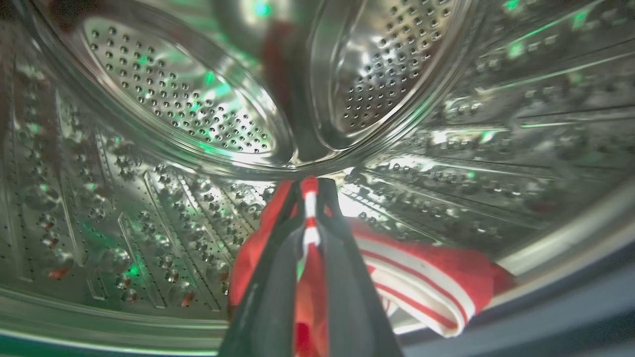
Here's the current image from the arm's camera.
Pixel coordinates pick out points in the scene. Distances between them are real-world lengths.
Between the spot at (71,293) and the spot at (85,324), what's the distance? Reply in plain English. Answer: Looks like 2.2 cm.
Could you work out the distance between the spot at (86,316) and the spot at (43,279)? Reply in plain English. Answer: approx 3.4 cm
How far is the spot at (46,270) from where the picture was taken? Reply in plain English. Answer: It's about 14.2 cm away.
Depth of the spot at (43,279) from the viewer? Reply in plain English. Answer: About 13.9 cm.
